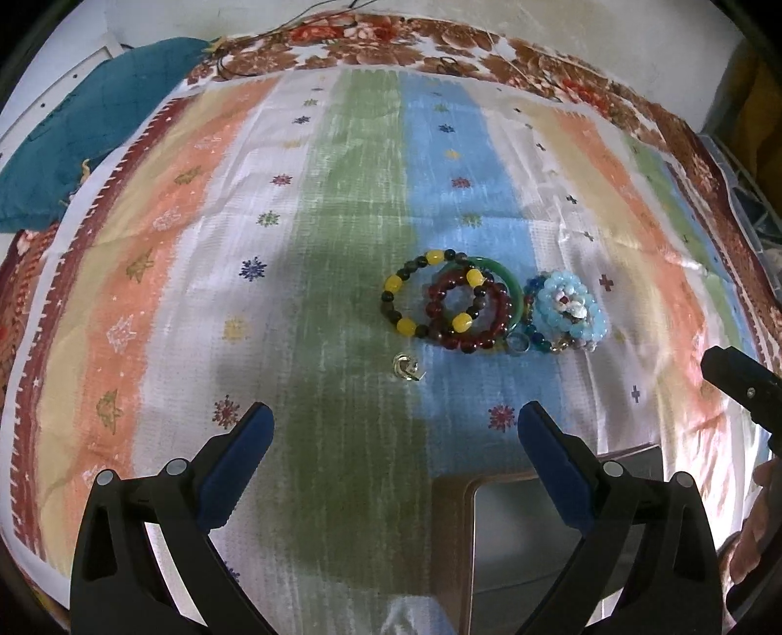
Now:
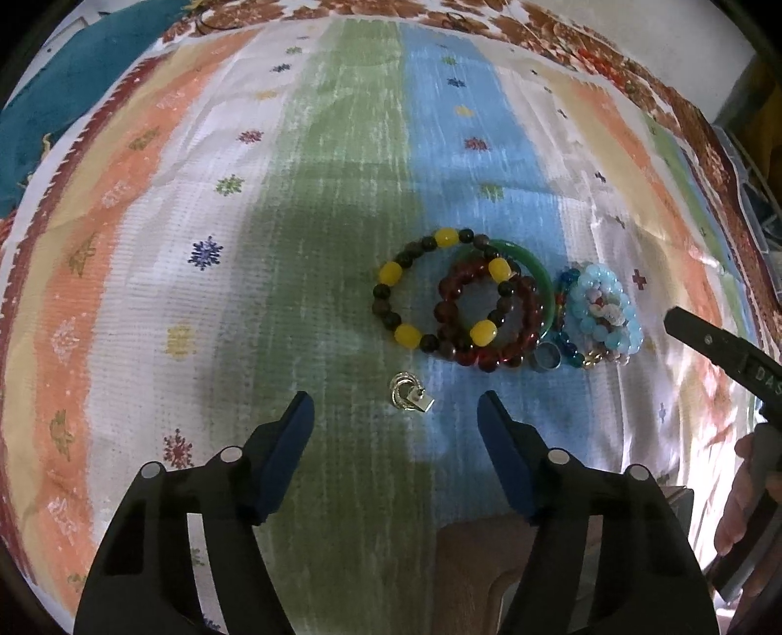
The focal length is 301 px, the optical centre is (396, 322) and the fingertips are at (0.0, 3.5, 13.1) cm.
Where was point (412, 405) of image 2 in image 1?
[410, 375]
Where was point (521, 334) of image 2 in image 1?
[493, 324]
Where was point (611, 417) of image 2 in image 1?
[582, 395]
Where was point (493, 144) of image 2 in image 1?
[476, 181]
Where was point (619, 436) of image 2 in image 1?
[592, 412]
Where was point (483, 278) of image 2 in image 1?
[463, 285]
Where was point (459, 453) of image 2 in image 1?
[448, 415]
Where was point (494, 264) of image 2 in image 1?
[470, 273]
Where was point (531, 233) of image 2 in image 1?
[504, 251]
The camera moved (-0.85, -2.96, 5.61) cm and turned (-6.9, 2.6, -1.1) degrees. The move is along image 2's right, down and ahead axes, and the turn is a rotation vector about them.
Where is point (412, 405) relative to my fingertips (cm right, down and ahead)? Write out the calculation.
Same point in image 1: (410, 375)
Lens distortion: small
Corrected for the turn = (410, 375) rotated by (6.9, -2.6, 1.1) degrees = (396, 338)
Disparity in y = 338 - 405 = -67 px
Pixels from centre = 338 - 322 = 16 px
Depth = (focal length · move down - pixels from centre · move ahead) / disparity = (301 · (-2.96) - 16 · 5.61) / (-67) = (-890.96 - 89.76) / (-67) = -980.72 / (-67) = 14.6 cm
Right of the camera = (x - centre x) · depth / focal length = (412 - 396) · 14.6 / 301 = 0.8 cm
Down from the camera = (y - centre y) · depth / focal length = (405 - 322) · 14.6 / 301 = 4.0 cm
Offset = (right, down, depth) - fingertips = (0.8, 4.0, 14.6) - (0.0, 3.5, 13.1) = (0.8, 0.5, 1.5) cm
Would closing now pinch that exact spot? maybe
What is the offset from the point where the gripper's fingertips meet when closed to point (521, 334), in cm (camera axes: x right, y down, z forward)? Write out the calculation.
Same point in image 1: (493, 324)
Lens distortion: small
Corrected for the turn = (493, 324) rotated by (6.9, -2.6, 1.1) degrees = (479, 290)
Disparity in y = 290 - 334 = -44 px
Pixels from centre = 290 - 322 = -32 px
Depth = (focal length · move down - pixels from centre · move ahead) / disparity = (301 · (-2.96) - (-32) · 5.61) / (-44) = (-890.96 - (-179.52)) / (-44) = -711.44 / (-44) = 16.2 cm
Right of the camera ≈ 7.2 cm
Down from the camera ≈ 0.7 cm
Offset = (right, down, depth) - fingertips = (7.2, 0.7, 16.2) - (0.0, 3.5, 13.1) = (7.2, -2.8, 3.1) cm
Would closing now pinch that exact spot? no
